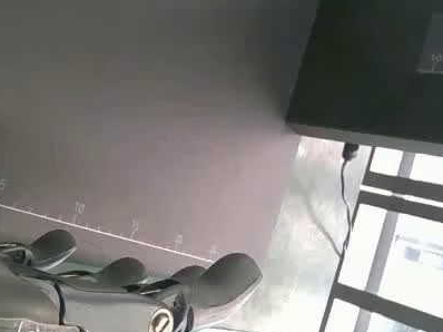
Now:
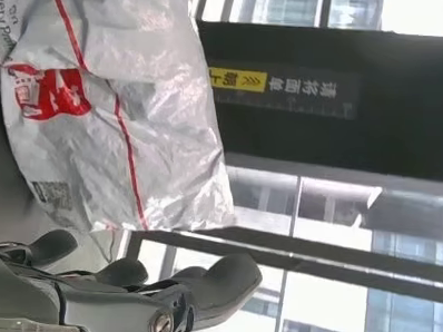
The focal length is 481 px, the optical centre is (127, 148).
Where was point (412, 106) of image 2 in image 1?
out of view
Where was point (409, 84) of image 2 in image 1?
out of view
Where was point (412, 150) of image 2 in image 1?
out of view
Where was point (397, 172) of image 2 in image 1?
out of view
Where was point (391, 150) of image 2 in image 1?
out of view
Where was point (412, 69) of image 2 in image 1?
out of view
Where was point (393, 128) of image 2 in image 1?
out of view
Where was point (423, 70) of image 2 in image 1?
out of view
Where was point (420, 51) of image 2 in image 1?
out of view
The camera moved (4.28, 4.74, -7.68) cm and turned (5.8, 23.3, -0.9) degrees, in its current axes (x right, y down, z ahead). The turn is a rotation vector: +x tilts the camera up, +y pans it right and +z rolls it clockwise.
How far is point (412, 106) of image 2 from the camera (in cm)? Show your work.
In image 1: out of view, so can't triangulate
Depth ≈ 41.9 cm
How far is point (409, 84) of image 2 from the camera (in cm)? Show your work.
In image 1: out of view, so can't triangulate
Depth ≈ 42.6 cm
